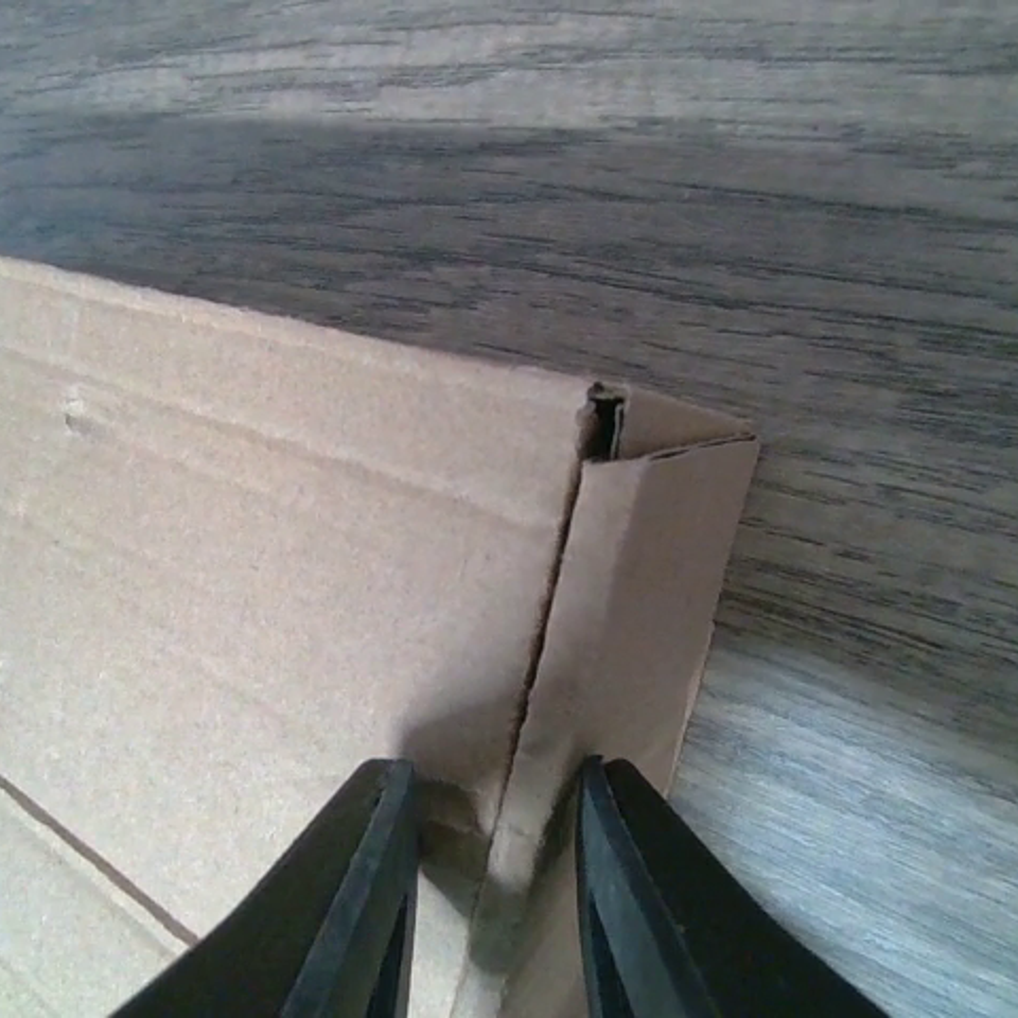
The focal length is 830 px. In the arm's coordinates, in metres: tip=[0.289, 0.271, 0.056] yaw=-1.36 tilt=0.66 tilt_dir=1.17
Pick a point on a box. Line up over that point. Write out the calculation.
Box: at (191, 556)
Spot straight below the gripper: (495, 807)
Offset right in the image ≈ -0.043 m
Offset up in the image ≈ 0.027 m
Image right, in the arm's axes = (cos(yaw), sin(yaw)) = (cos(-1.36), sin(-1.36)) = (0.209, -0.978)
Image up, in the arm's axes = (-sin(yaw), cos(yaw)) = (0.978, 0.209)
Move = offset right * image right + offset up * image up = -0.043 * (0.209, -0.978) + 0.027 * (0.978, 0.209) = (0.017, 0.048) m
Goal = tip + move = (0.289, 0.271) + (0.017, 0.048) = (0.306, 0.319) m
Distance to move = sqrt(0.017^2 + 0.048^2) = 0.051 m
Lined up before the move (within 0.02 m)? 0.051 >= 0.02, so no
